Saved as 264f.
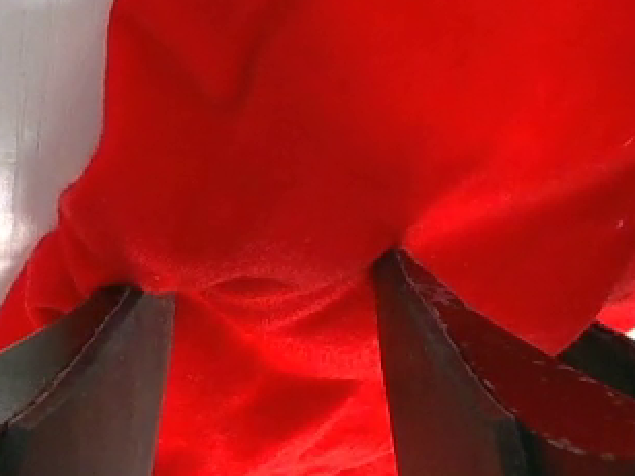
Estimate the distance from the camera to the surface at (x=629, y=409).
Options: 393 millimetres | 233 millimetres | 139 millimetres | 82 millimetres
82 millimetres
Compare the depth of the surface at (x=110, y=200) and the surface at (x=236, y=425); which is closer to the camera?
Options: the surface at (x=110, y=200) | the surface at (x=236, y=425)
the surface at (x=110, y=200)
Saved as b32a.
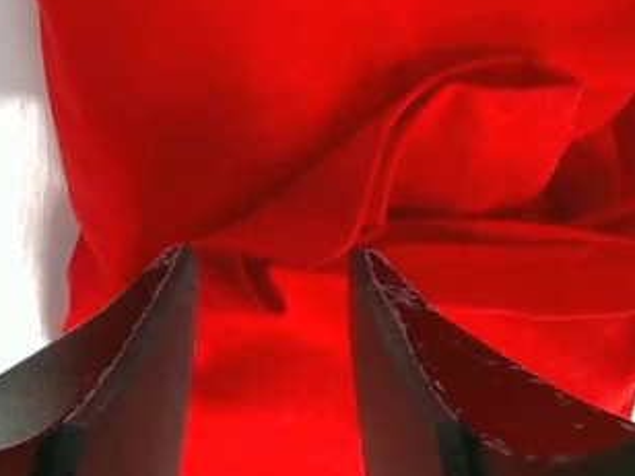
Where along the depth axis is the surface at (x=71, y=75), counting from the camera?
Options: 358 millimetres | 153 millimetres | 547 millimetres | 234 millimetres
153 millimetres
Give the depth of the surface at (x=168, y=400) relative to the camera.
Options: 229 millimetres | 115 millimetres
115 millimetres
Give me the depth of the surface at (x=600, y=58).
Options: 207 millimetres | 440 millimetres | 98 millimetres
207 millimetres
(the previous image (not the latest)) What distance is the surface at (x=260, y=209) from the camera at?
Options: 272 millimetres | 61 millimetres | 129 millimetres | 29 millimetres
129 millimetres
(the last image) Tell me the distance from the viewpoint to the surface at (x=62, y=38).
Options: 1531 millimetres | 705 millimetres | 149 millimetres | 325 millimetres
149 millimetres
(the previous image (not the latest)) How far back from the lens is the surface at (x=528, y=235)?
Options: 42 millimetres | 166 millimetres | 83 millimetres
166 millimetres
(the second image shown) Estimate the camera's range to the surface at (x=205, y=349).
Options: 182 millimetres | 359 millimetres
182 millimetres
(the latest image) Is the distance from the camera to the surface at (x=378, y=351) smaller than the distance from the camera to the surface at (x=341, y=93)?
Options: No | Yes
Yes
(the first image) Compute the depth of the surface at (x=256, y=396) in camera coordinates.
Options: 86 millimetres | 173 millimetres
173 millimetres
